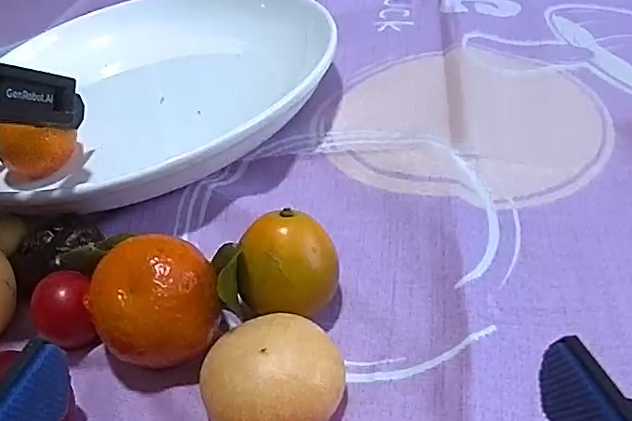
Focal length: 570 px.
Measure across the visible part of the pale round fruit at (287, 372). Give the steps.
Real span ~ 4.4 cm
Edges: (202, 400), (342, 355)
Span in the image = sqrt((342 - 202)**2 + (400 - 355)**2) = 147 px
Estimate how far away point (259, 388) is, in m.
0.153
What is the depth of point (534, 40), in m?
0.359
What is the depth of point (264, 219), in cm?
19.6
